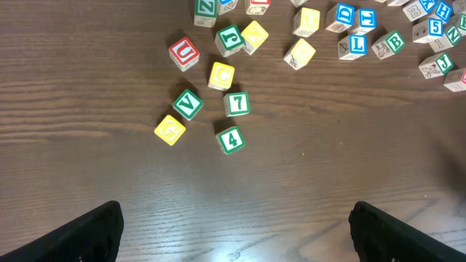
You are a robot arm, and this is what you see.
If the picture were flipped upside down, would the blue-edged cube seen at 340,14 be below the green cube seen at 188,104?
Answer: Yes
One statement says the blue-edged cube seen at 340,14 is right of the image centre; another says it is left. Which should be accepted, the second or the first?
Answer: The first
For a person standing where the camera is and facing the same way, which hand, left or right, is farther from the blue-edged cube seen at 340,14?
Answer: Left
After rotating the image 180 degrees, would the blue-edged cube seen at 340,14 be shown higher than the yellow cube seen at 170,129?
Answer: No
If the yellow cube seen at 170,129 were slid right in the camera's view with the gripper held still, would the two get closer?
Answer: Yes
